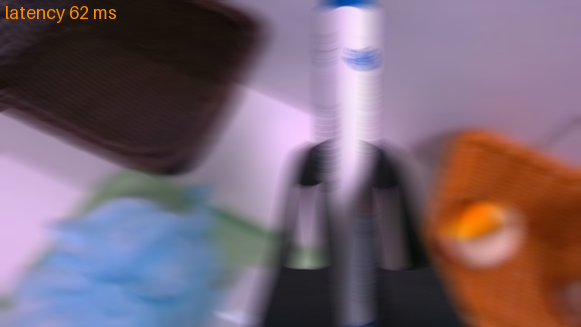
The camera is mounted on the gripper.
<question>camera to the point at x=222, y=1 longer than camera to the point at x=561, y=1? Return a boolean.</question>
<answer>true</answer>
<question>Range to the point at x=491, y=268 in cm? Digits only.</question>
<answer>36.8</answer>
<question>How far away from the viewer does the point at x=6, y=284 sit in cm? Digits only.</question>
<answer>33.1</answer>
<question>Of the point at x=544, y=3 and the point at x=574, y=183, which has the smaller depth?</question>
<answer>point at x=544, y=3</answer>
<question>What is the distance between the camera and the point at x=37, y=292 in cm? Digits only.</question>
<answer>23.7</answer>
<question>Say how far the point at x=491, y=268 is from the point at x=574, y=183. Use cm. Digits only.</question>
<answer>11.8</answer>
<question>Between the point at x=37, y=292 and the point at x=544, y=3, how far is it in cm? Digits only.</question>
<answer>39.8</answer>
